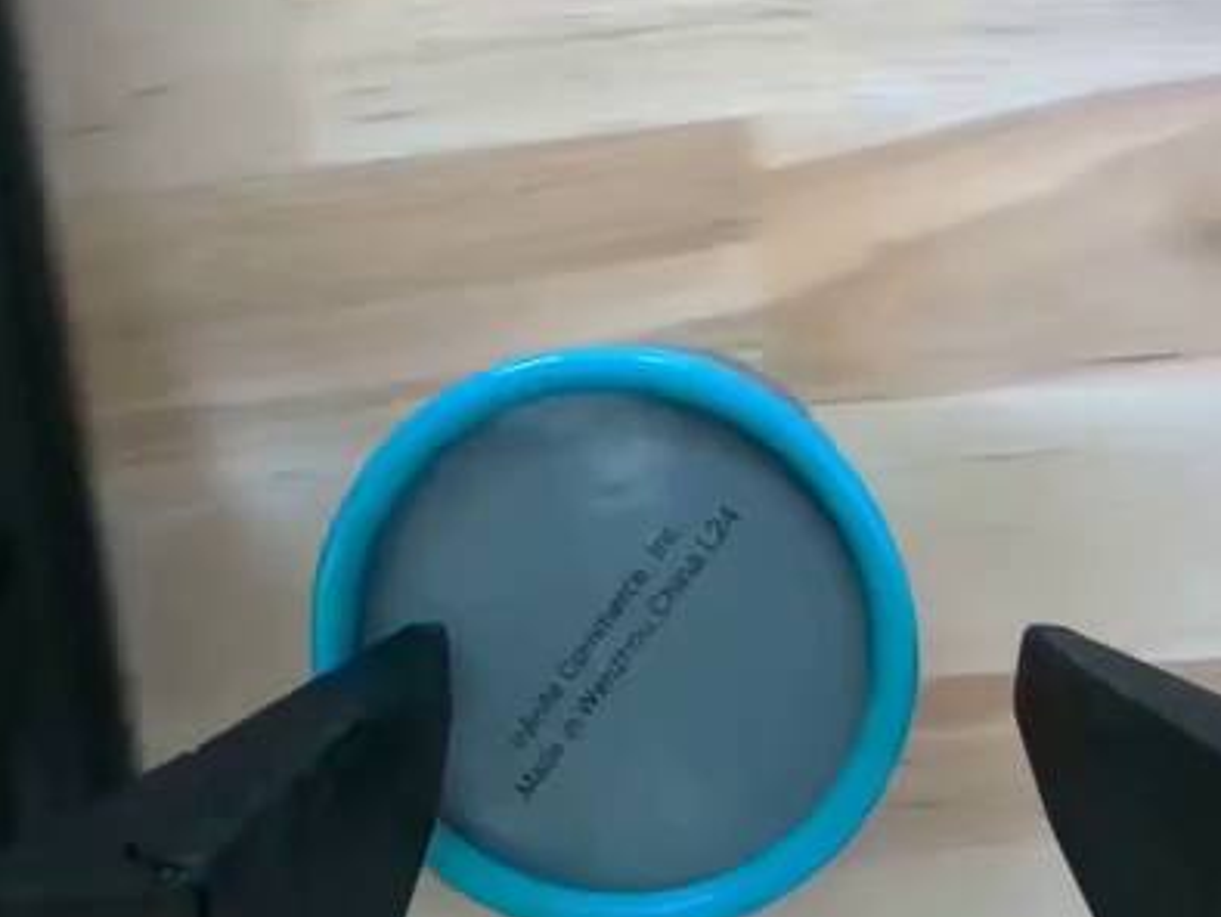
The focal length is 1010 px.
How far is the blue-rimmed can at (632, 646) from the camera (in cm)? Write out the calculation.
Physical size ≈ 6.9 cm
Opposite edges: (478, 380), (777, 897)
Apparent size = √((777 − 478)² + (897 − 380)²) = 597 px
Distance from the camera = focal length × physical size / apparent size = 1010 × 6.9 / 597 = 11.7 cm
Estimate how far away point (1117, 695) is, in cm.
8.7
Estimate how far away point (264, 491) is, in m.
0.17
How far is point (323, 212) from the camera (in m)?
0.16
